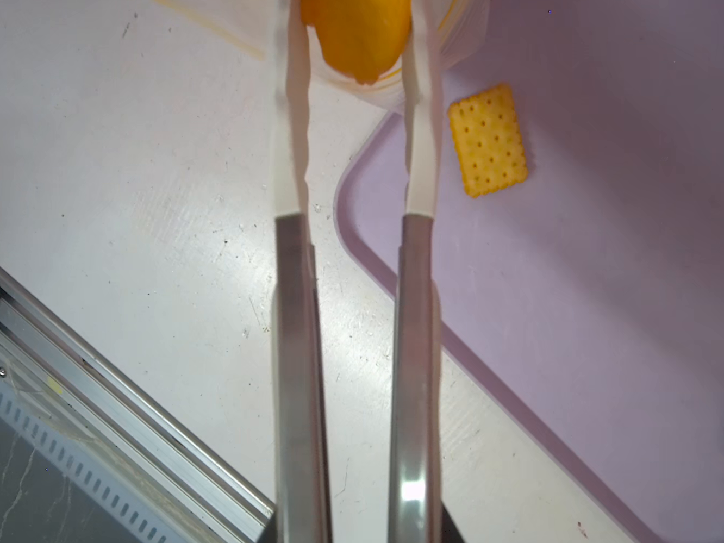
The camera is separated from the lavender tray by 19.6cm.
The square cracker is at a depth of 19.4cm.
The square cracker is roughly 3.4cm across.
